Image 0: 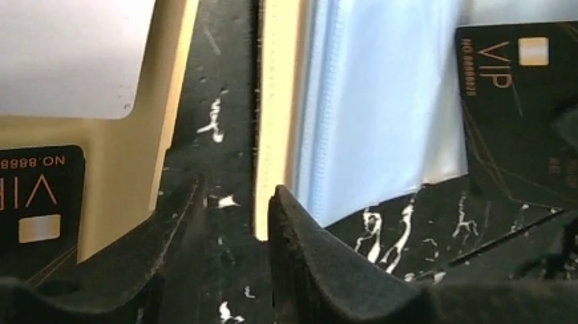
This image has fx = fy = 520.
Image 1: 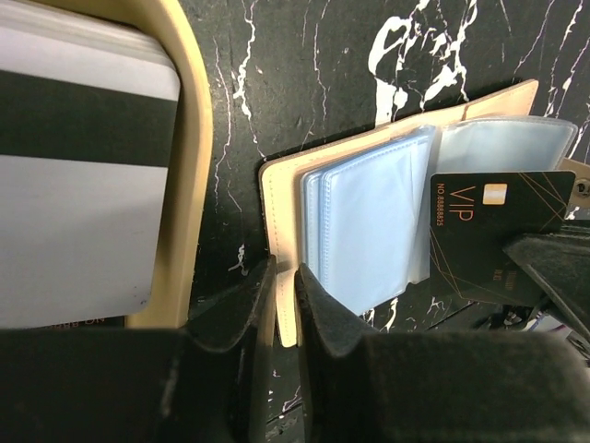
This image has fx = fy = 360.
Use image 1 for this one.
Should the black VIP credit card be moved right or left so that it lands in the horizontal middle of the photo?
Left.
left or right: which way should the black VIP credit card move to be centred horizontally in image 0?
Left.
